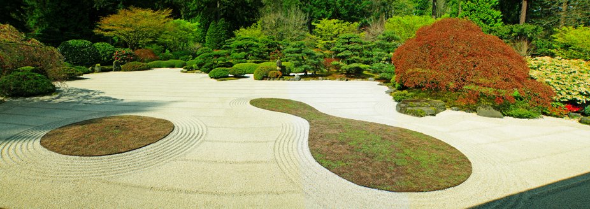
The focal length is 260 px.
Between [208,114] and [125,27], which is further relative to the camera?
[125,27]

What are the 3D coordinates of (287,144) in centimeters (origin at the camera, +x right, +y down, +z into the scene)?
(-18, 92, 586)

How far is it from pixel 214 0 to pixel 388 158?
41187mm

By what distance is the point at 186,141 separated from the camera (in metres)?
5.99

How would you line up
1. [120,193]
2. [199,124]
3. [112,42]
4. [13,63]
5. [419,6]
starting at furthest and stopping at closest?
1. [419,6]
2. [112,42]
3. [13,63]
4. [199,124]
5. [120,193]

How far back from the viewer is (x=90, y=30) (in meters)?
31.4

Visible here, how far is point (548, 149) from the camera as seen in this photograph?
234 inches

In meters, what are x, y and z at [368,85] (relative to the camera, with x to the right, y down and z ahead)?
(4.66, -1.19, 16.28)

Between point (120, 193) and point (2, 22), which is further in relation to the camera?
point (2, 22)

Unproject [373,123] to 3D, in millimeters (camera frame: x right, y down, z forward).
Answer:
(2362, 583, 7727)

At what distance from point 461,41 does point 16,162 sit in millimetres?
12563

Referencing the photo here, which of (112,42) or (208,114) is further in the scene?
(112,42)

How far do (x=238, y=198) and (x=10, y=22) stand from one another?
33956 mm

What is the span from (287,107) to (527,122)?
7.89 meters

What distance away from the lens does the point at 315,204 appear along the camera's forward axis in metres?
3.61

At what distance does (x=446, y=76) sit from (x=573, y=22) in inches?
929

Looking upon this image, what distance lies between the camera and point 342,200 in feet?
12.2

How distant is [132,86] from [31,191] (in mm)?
12778

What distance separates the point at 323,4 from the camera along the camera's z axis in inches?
1687

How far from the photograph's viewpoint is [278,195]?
3.82 m

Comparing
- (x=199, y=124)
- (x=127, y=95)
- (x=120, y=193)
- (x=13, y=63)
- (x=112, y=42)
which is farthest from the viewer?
(x=112, y=42)

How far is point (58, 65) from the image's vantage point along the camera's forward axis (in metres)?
10.8

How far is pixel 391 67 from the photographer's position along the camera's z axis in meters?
16.7
